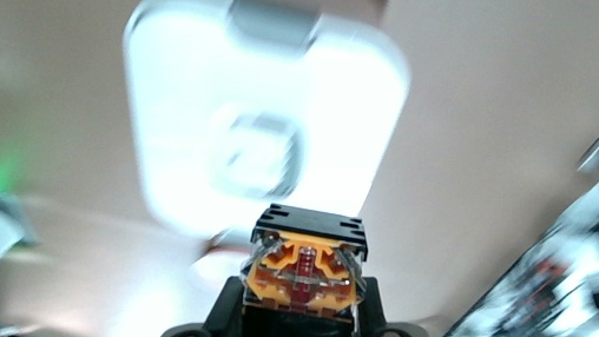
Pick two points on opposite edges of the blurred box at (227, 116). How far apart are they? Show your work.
True size ~ 23.9 cm
Edges: (129, 94), (383, 153)
Apparent size = sqrt((383 - 129)**2 + (153 - 94)**2) = 261 px
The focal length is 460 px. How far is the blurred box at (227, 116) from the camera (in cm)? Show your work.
Distance = focal length * true size / apparent size = 460 * 23.9 / 261 = 42.1 cm
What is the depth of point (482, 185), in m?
0.692
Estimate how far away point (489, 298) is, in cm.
94.3
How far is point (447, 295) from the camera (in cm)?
95.3
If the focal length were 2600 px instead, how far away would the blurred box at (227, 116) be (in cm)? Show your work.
Distance = focal length * true size / apparent size = 2600 * 23.9 / 261 = 238.1 cm
